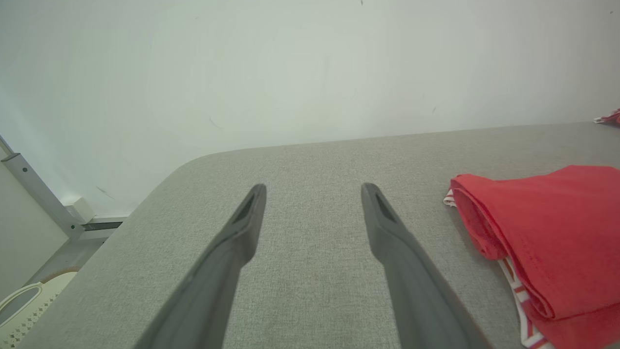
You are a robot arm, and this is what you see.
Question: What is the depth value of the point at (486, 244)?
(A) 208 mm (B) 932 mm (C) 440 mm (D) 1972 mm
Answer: (A)

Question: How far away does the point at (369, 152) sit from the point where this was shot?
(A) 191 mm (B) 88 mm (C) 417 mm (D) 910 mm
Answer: (C)

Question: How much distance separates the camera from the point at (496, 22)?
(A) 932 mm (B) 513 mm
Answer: (B)

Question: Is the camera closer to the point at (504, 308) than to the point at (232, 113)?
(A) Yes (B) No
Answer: (A)

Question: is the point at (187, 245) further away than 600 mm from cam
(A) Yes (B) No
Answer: (B)

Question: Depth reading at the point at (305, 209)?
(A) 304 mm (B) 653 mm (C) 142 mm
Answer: (A)

